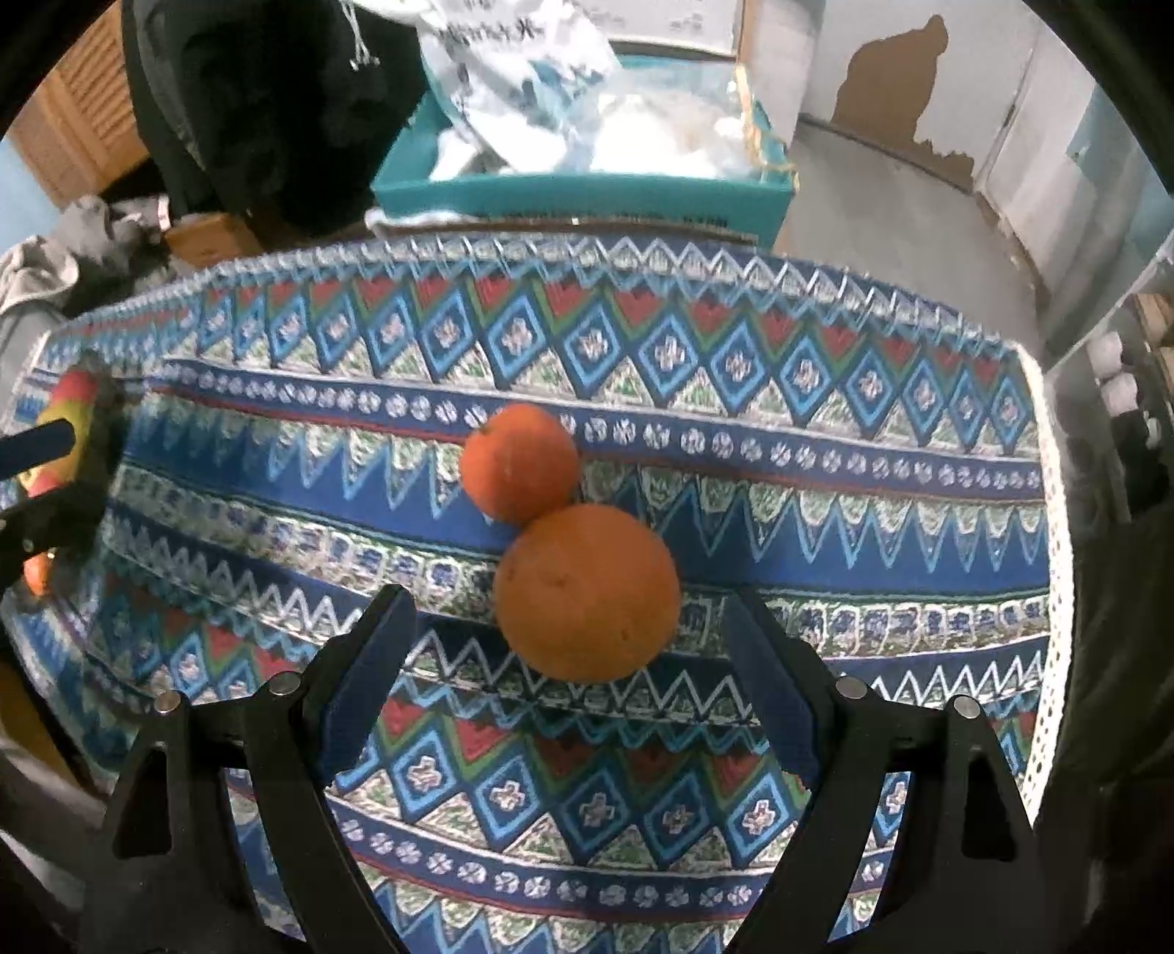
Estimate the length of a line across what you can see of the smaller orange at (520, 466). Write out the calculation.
Real span ≈ 4.4 cm
Opposite edges: (474, 503), (567, 431)
Span in pixels = sqrt((567 - 474)^2 + (503 - 431)^2) = 118 px
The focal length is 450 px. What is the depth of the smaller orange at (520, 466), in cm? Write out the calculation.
Distance = focal length * real span / span in pixels = 450 * 4.4 / 118 = 16.8 cm
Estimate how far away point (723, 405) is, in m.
0.202
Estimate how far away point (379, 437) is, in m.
0.210
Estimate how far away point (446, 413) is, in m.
0.212
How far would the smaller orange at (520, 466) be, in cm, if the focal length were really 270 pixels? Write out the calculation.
Distance = focal length * real span / span in pixels = 270 * 4.4 / 118 = 10.1 cm
